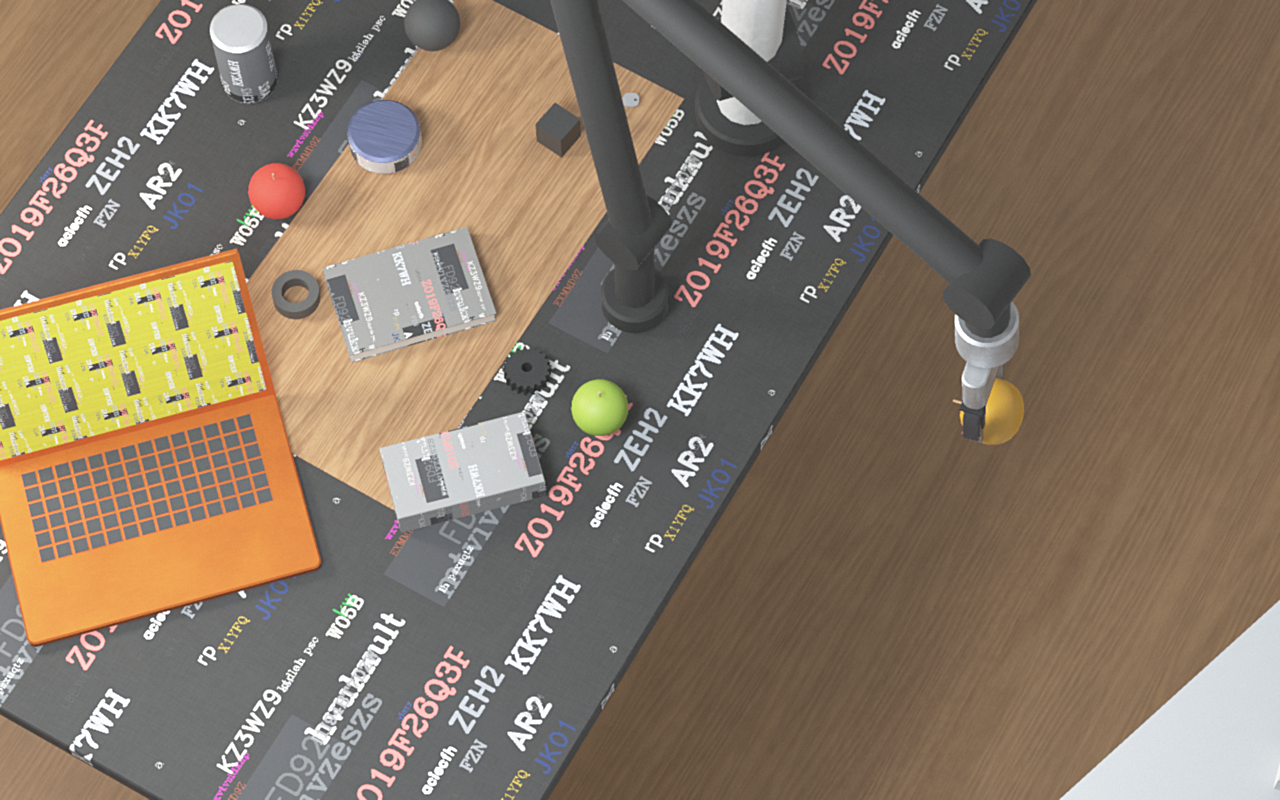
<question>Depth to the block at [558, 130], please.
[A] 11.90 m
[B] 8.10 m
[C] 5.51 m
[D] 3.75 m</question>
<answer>D</answer>
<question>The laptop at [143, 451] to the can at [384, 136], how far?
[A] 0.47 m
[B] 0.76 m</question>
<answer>A</answer>
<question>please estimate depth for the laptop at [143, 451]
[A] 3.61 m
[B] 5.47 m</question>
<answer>A</answer>
